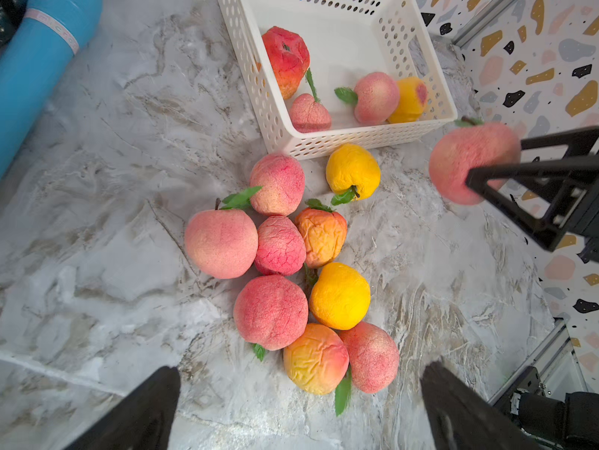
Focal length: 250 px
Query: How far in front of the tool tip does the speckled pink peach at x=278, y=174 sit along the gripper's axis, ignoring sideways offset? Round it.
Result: About 20 cm
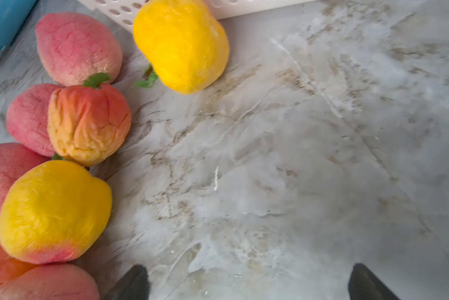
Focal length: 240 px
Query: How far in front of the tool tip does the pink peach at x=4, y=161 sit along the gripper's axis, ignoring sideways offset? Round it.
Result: About 12 cm
